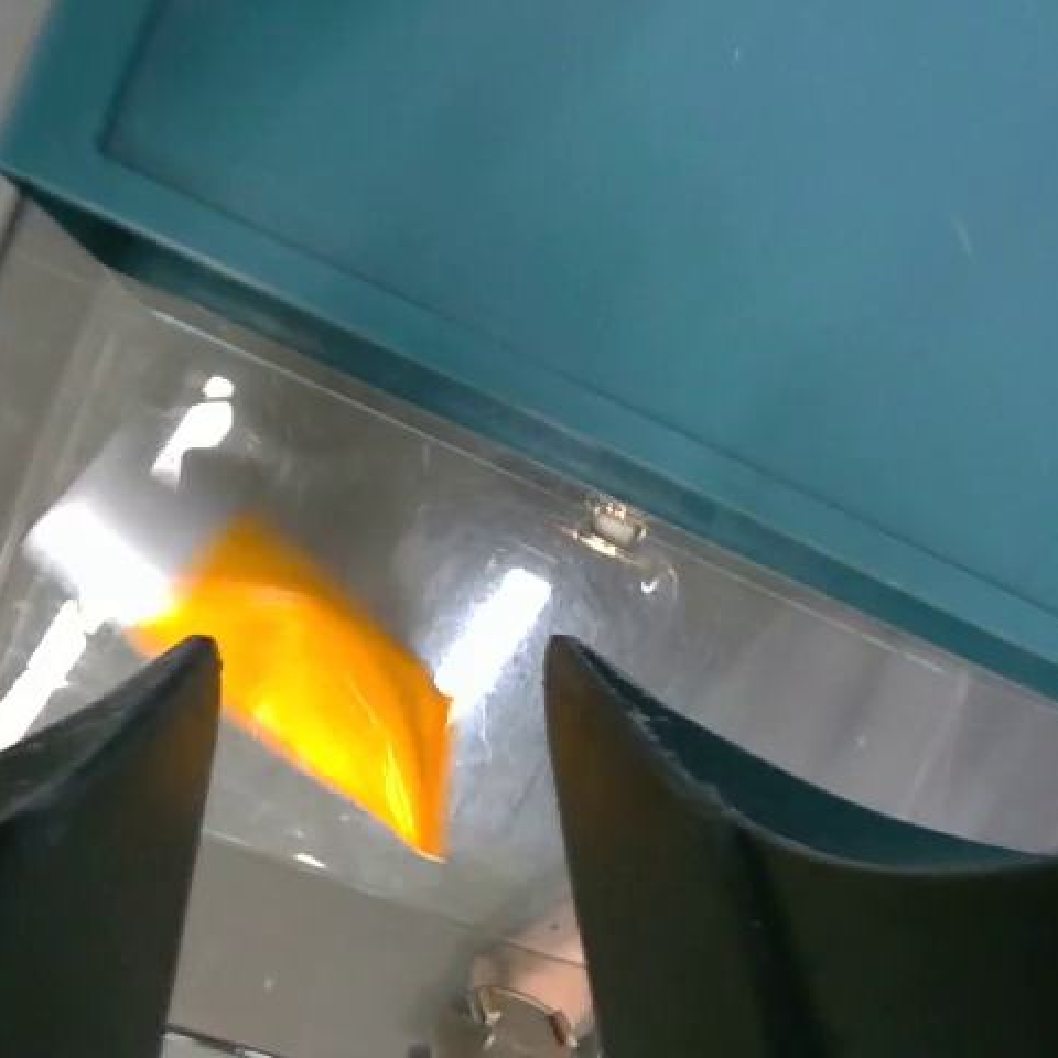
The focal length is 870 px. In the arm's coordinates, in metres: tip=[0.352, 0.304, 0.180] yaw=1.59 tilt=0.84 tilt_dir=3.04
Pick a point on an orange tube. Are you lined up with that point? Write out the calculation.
Orange tube: pixel (318, 682)
Spot straight below the gripper: (342, 598)
Error right in the image ≈ -0.007 m
Error up in the image ≈ -0.019 m
Image right, in the arm's axes = (cos(yaw), sin(yaw)) = (cos(1.59), sin(1.59)) = (-0.019, 1.000)
Image up, in the arm's axes = (-sin(yaw), cos(yaw)) = (-1.000, -0.019)
Move = error right * image right + error up * image up = -0.007 * (-0.019, 1.000) + (-0.019) * (-1.000, -0.019) = (0.019, -0.007) m
New position = tip + move = (0.352, 0.304) + (0.019, -0.007) = (0.371, 0.297) m
Distance to move = sqrt(0.019^2 + (-0.007)^2) = 0.02025 m
Lined up (within 0.02 m)? 0.02025 >= 0.02, so no
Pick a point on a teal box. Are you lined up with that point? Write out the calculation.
Teal box: pixel (759, 265)
Spot straight below the gripper: (342, 598)
Error right in the image ≈ 0.067 m
Error up in the image ≈ 0.069 m
Image right, in the arm's axes = (cos(yaw), sin(yaw)) = (cos(1.59), sin(1.59)) = (-0.019, 1.000)
Image up, in the arm's axes = (-sin(yaw), cos(yaw)) = (-1.000, -0.019)
Move = error right * image right + error up * image up = 0.067 * (-0.019, 1.000) + 0.069 * (-1.000, -0.019) = (-0.070, 0.066) m
New position = tip + move = (0.352, 0.304) + (-0.070, 0.066) = (0.282, 0.370) m
Distance to move = sqrt((-0.070)^2 + 0.066^2) = 0.096 m
Lined up (within 0.02 m)? 0.096 >= 0.02, so no
